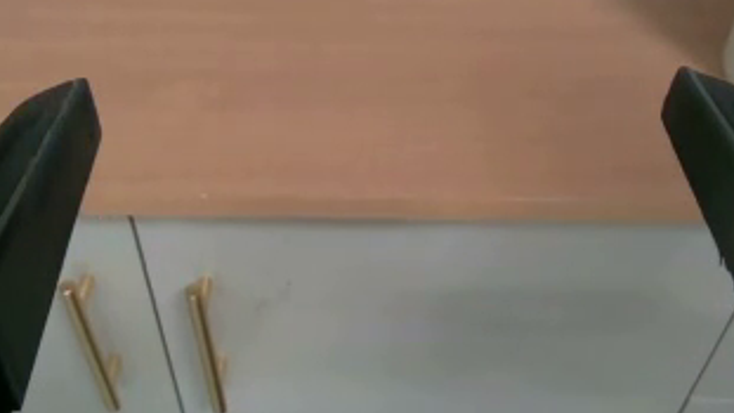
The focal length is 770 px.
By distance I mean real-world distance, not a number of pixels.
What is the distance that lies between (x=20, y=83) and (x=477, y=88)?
0.306m

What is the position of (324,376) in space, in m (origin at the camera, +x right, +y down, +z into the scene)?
(-0.035, 0.129, 0.606)

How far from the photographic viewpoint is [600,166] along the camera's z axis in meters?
0.463

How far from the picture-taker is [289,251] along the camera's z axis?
0.483 metres

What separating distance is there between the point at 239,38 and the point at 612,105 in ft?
0.856

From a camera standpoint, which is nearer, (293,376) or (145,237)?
(145,237)

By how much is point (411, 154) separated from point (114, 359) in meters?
0.284

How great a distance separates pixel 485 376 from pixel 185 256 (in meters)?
0.259

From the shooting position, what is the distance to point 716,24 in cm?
57.7

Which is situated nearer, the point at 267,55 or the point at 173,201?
the point at 173,201

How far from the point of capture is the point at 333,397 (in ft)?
2.077

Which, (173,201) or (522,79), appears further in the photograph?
(522,79)

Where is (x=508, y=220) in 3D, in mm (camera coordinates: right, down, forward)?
(79, 7, 447)

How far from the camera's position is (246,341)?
0.565 metres

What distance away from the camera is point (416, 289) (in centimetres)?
51.8

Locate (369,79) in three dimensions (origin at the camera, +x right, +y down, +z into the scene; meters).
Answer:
(0.000, -0.087, 0.519)

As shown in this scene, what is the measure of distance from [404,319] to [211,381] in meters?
0.145

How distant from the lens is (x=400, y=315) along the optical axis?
1.780 ft

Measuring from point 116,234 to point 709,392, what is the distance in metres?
0.473

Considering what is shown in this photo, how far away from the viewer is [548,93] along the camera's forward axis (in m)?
0.511

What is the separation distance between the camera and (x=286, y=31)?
1.829ft
